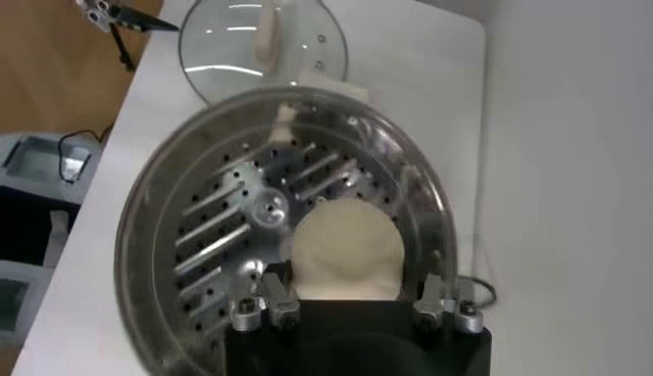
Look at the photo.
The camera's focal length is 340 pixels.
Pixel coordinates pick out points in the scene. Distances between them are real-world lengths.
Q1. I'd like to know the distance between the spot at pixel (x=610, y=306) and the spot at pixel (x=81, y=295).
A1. They're about 0.617 meters apart.

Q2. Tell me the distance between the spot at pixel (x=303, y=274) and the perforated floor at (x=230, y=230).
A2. Straight line: 0.153 meters.

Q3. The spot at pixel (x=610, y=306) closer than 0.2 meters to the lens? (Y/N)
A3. N.

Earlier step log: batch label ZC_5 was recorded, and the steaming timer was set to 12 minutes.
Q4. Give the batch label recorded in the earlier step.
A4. ZC_5

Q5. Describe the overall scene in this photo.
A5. A wrist or gripper camera looks down on a white table holding a large round metal pan with a pale, round object inside. A clear lid lies near the pan, and the gripper's jaws show at the bottom of the view. A wooden-looking floor and some other equipment are visible off to the left.

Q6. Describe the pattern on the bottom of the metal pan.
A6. It has many small round holes along with rows of long, straight slots or ridges.

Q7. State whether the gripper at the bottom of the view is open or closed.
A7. The gripper is open, with its two fingers held well apart.

